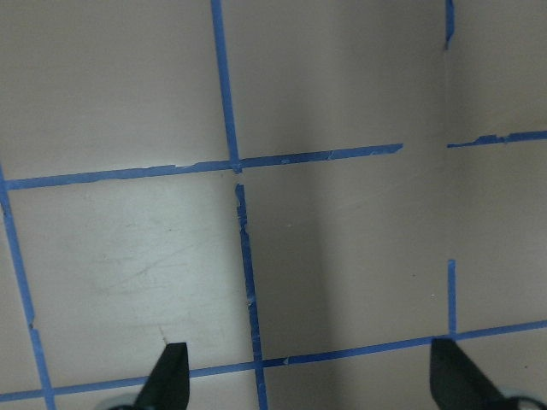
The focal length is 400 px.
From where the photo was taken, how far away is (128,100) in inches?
15.74

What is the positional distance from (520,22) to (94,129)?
18.34 inches

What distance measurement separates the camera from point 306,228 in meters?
0.445

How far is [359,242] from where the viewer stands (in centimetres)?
45.5

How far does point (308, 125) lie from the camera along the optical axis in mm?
424

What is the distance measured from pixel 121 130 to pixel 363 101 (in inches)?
10.03

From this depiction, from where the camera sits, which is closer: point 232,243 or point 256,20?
point 256,20

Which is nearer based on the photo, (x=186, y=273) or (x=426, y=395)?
(x=186, y=273)

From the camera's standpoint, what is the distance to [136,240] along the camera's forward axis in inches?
16.82

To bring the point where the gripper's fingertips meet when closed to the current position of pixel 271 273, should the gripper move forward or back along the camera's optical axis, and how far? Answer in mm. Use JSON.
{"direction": "forward", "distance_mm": 291}

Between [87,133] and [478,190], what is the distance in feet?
1.419

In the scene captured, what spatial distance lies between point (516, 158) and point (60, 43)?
503mm

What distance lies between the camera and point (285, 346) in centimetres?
47.0

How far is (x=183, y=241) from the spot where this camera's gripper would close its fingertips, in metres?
0.296

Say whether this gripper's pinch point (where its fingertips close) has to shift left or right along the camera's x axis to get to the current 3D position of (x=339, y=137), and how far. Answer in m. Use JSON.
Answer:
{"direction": "right", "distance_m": 0.057}

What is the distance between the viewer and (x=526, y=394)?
52.0 centimetres

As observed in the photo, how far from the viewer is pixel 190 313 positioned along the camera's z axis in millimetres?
449

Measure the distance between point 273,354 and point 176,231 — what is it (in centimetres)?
18.6

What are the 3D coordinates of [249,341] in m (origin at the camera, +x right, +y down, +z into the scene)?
(-0.031, 0.158, 0.463)

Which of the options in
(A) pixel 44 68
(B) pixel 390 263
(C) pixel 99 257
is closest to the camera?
(A) pixel 44 68

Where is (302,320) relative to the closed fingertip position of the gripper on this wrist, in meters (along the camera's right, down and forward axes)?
(0.019, 0.077, 0.306)

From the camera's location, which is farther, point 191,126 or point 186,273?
point 186,273

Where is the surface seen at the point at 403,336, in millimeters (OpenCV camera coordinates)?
(156, 158, 484)

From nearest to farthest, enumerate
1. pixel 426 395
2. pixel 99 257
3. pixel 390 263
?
1. pixel 99 257
2. pixel 390 263
3. pixel 426 395

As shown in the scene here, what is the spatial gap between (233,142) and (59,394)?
349mm

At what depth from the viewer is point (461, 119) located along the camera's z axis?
0.441m

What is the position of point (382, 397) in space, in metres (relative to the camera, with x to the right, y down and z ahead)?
(0.134, 0.240, 0.498)
